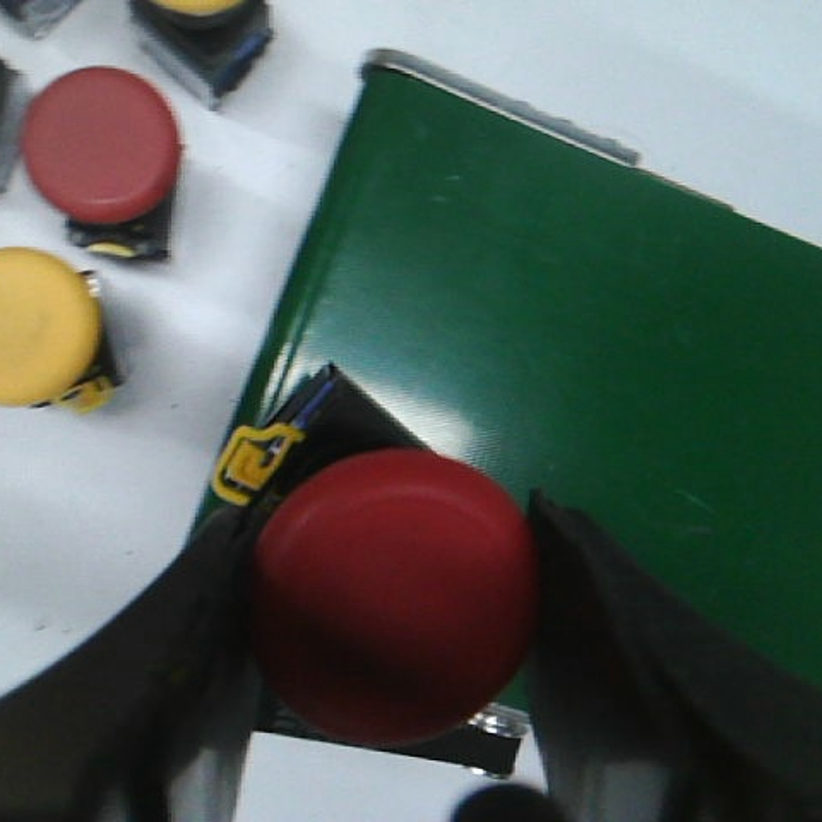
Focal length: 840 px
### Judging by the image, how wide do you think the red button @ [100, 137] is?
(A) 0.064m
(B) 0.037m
B

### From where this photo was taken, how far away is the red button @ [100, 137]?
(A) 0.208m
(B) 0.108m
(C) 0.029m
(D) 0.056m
A

